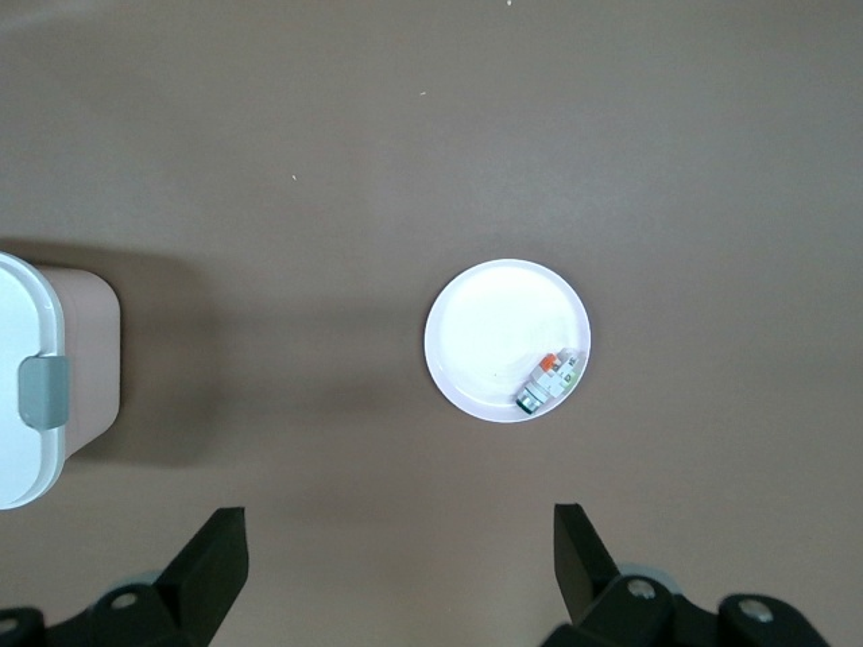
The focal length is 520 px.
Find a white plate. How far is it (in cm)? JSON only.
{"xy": [507, 313], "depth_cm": 59.0}
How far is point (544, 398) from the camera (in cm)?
57.9
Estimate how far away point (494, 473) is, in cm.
62.0
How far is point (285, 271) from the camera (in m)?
0.592
